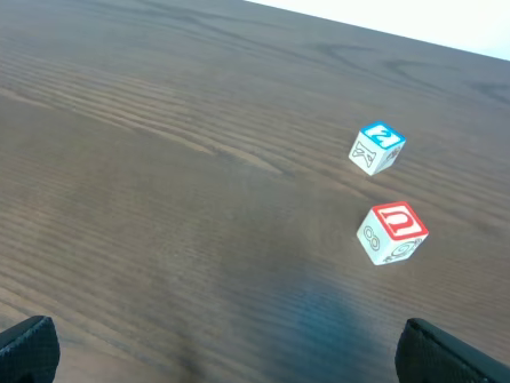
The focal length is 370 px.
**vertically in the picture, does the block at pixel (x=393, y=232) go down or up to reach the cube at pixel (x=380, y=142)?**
Up.

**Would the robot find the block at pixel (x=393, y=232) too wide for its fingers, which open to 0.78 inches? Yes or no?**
Yes.

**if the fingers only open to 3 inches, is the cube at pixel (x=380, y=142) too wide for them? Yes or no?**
No.

